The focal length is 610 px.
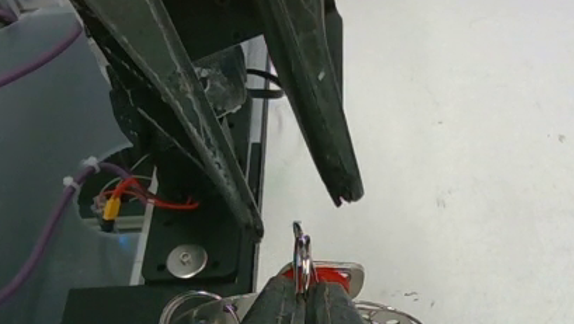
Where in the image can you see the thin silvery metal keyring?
(299,251)

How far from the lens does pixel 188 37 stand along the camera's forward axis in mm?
204

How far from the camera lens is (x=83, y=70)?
627 mm

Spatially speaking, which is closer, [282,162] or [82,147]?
[282,162]

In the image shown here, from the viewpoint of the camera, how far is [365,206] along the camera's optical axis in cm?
46.6

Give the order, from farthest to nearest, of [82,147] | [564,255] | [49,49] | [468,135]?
[49,49] → [82,147] → [468,135] → [564,255]

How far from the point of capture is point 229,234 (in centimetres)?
45.5

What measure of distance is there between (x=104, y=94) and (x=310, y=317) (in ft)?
1.694

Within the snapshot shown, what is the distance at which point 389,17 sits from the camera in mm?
628

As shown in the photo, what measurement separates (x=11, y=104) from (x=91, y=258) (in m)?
0.221

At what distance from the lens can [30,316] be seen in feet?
1.444

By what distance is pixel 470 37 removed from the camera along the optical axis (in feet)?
1.938

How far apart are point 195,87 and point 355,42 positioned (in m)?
0.468

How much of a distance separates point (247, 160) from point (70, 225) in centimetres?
15.1

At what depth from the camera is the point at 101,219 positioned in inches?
19.09

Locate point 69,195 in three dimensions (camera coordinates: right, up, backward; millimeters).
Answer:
(-179, -29, -512)

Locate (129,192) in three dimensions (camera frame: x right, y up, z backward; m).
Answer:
(-0.123, -0.025, -0.485)

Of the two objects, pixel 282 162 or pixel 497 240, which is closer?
pixel 497 240
